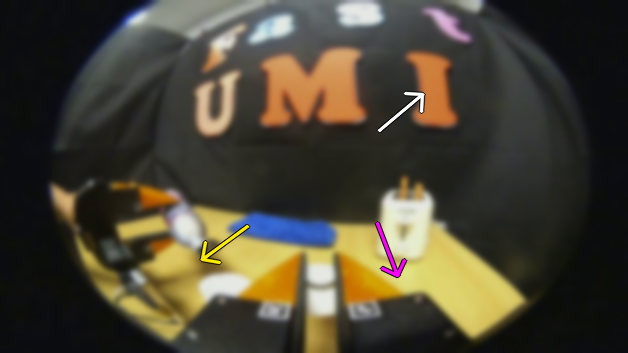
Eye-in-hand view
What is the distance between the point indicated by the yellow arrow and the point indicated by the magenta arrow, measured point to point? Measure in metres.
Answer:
0.467 m
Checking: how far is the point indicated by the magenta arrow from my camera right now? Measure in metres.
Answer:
0.296 m
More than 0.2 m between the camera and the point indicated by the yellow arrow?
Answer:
Yes
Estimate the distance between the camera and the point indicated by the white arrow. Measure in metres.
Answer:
0.422 m
